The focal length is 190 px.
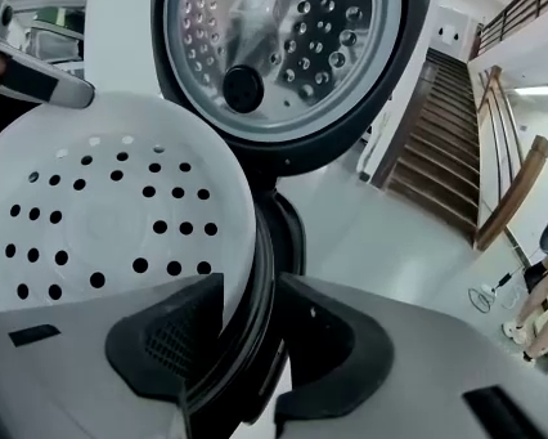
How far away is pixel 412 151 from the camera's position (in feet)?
6.626

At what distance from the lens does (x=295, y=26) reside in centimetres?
10.3

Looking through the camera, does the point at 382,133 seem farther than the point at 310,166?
Yes

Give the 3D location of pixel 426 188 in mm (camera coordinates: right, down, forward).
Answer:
(1727, -274, 1921)

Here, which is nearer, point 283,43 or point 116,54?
point 283,43

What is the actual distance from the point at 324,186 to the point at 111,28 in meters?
1.846

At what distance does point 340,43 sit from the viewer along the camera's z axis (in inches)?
3.95

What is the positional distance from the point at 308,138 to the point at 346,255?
1.277m

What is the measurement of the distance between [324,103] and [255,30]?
88 mm

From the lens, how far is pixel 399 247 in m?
1.437

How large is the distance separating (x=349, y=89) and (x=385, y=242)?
1578 millimetres

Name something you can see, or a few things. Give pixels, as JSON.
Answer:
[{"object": "inner pot", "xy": [264, 272]}, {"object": "perforated white steamer tray", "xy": [103, 215]}]

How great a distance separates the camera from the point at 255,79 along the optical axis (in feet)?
0.466

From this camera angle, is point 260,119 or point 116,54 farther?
point 116,54

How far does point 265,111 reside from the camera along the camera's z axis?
15.8 cm

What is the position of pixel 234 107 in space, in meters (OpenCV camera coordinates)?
(-0.037, -0.110, 0.167)

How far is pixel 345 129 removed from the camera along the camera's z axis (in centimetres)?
12.9

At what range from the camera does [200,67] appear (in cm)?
15.4
